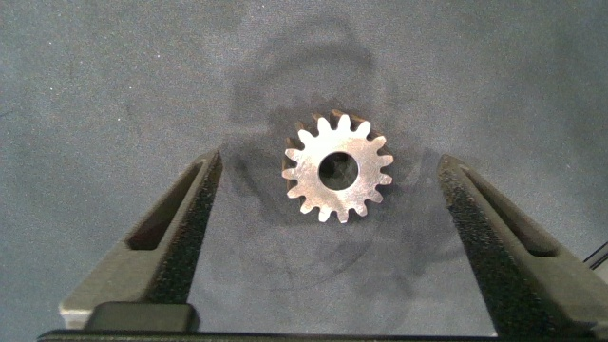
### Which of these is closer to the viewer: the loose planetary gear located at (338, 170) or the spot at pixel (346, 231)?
the loose planetary gear located at (338, 170)

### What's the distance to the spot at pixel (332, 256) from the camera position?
Close to 157 millimetres.

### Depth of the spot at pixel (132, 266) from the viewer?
71 millimetres, roughly.

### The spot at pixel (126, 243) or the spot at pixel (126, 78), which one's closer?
Going with the spot at pixel (126, 243).

